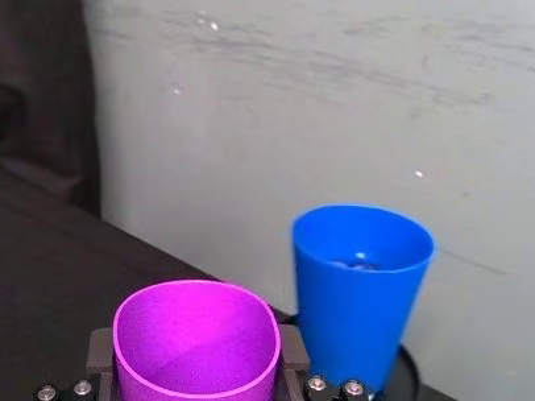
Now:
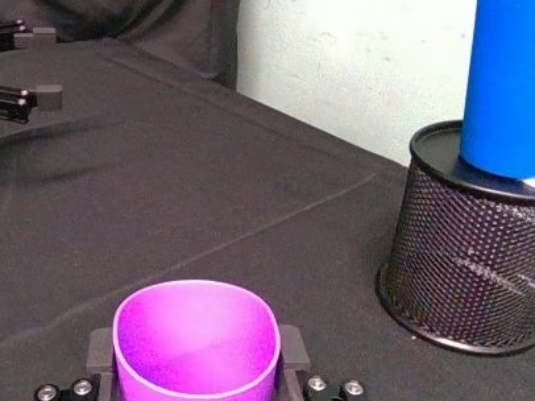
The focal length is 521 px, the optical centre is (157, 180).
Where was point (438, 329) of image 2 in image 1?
out of view
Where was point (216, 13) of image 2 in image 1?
[76, 121]
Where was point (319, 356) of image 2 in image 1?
out of view
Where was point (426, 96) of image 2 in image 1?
[280, 191]
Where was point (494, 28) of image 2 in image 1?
[316, 278]
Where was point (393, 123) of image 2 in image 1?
[255, 214]
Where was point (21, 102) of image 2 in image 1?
out of view
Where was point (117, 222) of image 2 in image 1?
out of view
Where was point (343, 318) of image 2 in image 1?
out of view
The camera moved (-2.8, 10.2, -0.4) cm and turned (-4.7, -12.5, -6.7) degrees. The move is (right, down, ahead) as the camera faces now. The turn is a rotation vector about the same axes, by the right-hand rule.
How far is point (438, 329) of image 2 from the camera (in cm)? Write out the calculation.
Match in image 1: out of view, so can't triangulate
Estimated depth ≈ 27.8 cm
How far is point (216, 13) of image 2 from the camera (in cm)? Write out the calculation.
Match in image 1: (76, 121)
Lens distortion: small
Without the rotation = (76, 121) rotated by (4.7, 12.5, 6.7) degrees = (200, 75)
Parallax in y = 75 - 13 = 62 px
Pixels from centre = 75 - 180 = -105 px
Depth = (focal length * move down - pixels from centre * move ahead) / parallax = (521 * 10.2 - (-105) * (-0.4)) / 62 = (5314.2 - 42) / 62 = 5272.2 / 62 = 85.0 cm
